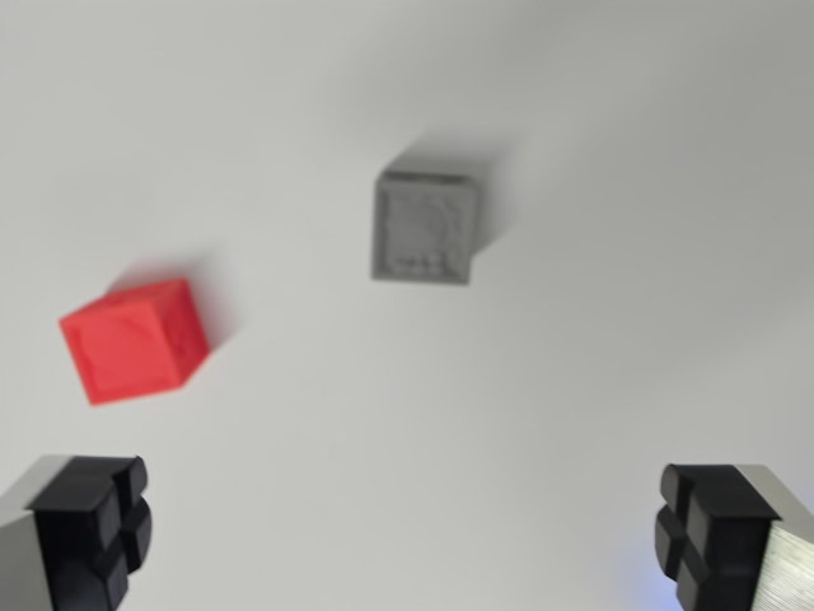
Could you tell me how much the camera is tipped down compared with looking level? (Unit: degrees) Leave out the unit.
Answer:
73
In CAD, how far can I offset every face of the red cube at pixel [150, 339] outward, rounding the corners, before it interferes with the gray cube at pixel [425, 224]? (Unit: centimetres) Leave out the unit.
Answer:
12.0
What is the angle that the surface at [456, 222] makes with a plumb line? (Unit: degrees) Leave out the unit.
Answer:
86
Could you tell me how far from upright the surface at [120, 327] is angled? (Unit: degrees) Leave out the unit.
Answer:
89
